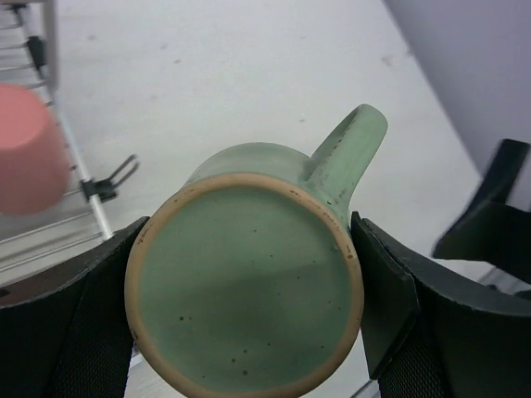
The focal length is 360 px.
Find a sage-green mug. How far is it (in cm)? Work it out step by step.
Location: (244, 281)
Edge pixels: (140, 233), (357, 261)
Size in pixels = √((357 − 140)² + (261 − 233)²) = 219 px
True size ≈ 6.4 cm
Distance from the camera = focal length × true size / size in pixels = 360 × 6.4 / 219 = 10.5 cm
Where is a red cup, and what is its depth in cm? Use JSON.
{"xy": [19, 159], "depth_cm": 24.6}
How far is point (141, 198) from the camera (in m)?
0.412
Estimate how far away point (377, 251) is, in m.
0.104
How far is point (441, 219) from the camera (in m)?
0.638
